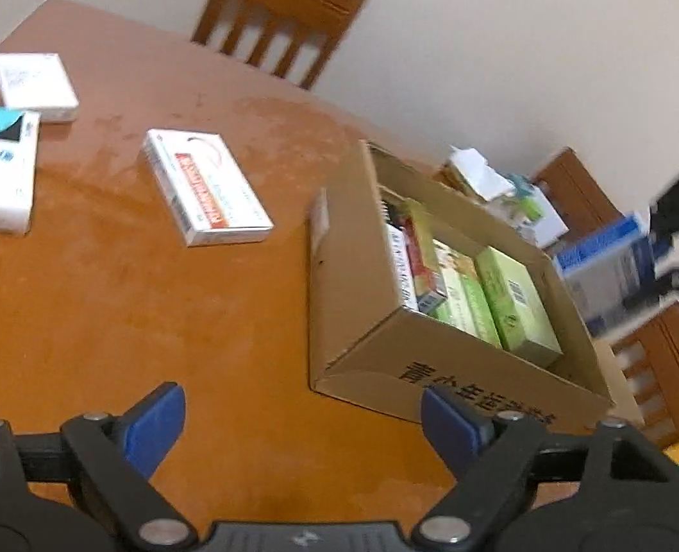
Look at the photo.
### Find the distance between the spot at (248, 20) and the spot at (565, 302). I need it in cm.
104.5

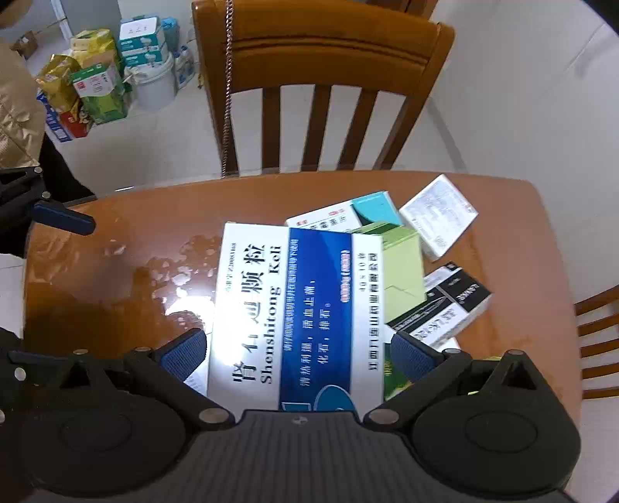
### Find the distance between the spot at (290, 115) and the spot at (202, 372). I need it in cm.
138.3

